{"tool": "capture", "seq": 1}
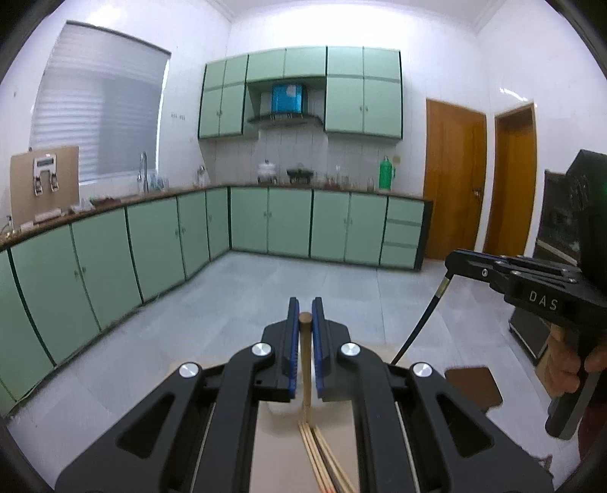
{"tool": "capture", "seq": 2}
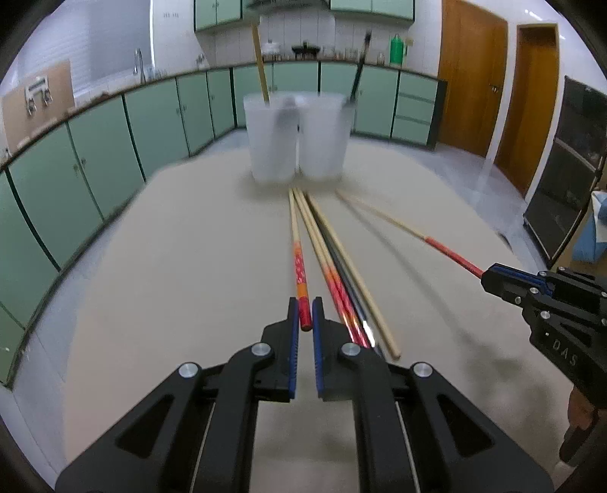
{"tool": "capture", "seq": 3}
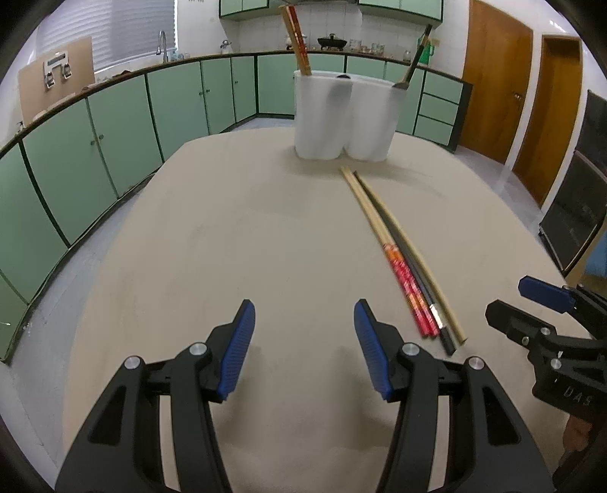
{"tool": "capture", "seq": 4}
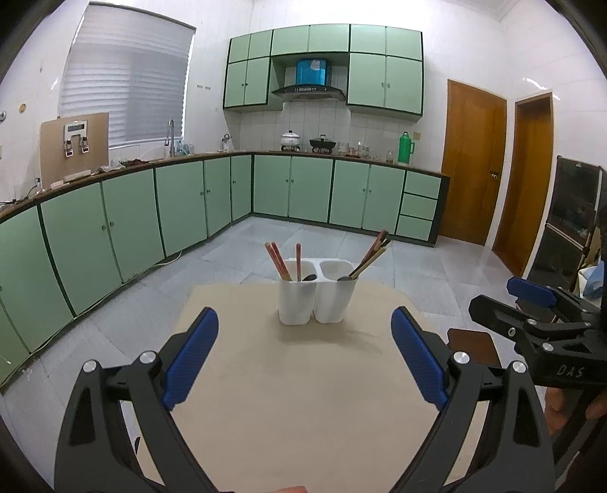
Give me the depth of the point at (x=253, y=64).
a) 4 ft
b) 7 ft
b) 7 ft
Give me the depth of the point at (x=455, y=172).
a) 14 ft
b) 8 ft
b) 8 ft
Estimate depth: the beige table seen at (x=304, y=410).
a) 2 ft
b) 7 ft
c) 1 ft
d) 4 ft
c) 1 ft
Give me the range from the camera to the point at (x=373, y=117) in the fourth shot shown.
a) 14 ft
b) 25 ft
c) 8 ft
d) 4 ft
c) 8 ft
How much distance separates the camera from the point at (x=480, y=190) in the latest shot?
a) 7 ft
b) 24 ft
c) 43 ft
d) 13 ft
a) 7 ft
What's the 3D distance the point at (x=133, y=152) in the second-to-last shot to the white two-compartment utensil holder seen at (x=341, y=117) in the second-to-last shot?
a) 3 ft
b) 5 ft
b) 5 ft
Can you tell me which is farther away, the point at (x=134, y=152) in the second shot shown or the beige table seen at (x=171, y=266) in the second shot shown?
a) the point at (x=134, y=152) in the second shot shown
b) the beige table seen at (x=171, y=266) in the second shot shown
a) the point at (x=134, y=152) in the second shot shown
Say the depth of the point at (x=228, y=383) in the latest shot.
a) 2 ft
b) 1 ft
b) 1 ft
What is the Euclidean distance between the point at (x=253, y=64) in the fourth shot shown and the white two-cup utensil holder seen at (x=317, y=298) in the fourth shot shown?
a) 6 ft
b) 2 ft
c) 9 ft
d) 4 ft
c) 9 ft
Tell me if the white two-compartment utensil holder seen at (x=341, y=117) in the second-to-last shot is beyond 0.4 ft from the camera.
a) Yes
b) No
a) Yes
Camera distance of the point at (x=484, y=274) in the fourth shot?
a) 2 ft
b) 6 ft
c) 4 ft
b) 6 ft
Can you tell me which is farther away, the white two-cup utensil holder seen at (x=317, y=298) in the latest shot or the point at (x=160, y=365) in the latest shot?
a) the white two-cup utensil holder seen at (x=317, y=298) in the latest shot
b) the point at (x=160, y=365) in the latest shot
a) the white two-cup utensil holder seen at (x=317, y=298) in the latest shot
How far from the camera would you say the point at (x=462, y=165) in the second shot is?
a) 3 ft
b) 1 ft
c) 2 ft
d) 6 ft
d) 6 ft
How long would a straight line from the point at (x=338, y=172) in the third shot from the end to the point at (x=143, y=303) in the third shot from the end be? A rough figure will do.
1 ft
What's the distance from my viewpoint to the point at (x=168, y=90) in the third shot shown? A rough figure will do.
4 ft
